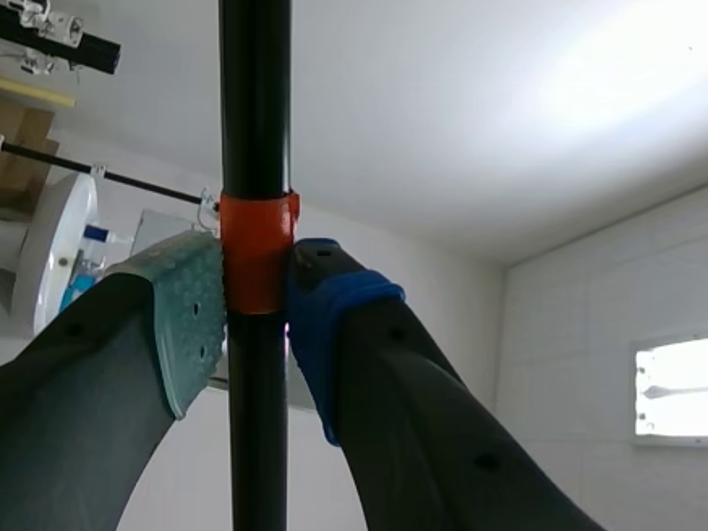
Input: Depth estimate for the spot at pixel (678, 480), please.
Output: Roughly 6.2 ft.
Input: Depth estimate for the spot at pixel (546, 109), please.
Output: Roughly 6.1 ft.
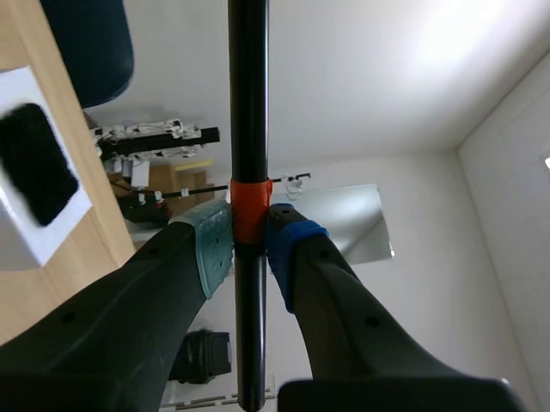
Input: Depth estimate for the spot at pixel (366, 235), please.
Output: Roughly 8.7 ft.
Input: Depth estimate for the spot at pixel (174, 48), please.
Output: Roughly 4.8 ft.
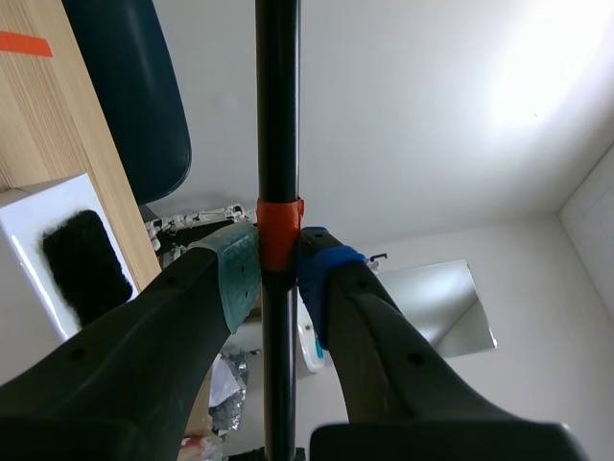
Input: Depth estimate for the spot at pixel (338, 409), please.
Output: Roughly 7.5 ft.
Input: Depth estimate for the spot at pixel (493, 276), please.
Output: Roughly 8.4 ft.
